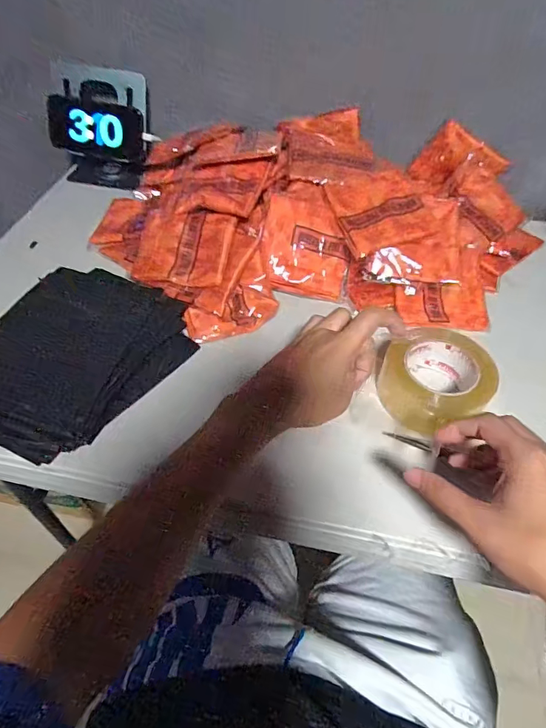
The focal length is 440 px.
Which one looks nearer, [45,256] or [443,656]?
[443,656]

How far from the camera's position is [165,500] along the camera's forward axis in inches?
14.27

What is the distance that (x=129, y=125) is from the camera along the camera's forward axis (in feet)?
2.391

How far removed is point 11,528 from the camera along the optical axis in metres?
1.248

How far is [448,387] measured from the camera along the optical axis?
0.528 m

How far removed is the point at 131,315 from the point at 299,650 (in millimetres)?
418

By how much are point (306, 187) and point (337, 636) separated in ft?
1.804

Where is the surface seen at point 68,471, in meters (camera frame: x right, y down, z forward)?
(-0.208, 0.109, 0.446)

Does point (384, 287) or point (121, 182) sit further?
point (121, 182)

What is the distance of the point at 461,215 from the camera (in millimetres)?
634

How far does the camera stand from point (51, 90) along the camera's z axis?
699 mm

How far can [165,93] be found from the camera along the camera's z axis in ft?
2.382

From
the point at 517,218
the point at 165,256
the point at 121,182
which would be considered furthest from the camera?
the point at 121,182

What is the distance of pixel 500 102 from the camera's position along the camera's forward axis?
2.368 feet

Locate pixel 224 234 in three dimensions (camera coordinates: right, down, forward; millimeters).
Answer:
(-65, -173, 594)

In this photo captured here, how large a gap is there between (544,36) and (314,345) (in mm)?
637

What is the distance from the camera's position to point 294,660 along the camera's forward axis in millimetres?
424

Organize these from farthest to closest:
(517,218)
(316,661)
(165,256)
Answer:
1. (517,218)
2. (165,256)
3. (316,661)

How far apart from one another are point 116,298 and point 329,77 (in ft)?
1.739

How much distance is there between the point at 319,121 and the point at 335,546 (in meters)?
0.615

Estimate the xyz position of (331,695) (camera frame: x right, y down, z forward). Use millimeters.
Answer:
(54, 305, 402)

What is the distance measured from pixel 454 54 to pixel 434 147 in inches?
6.28

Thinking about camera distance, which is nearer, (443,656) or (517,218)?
(443,656)
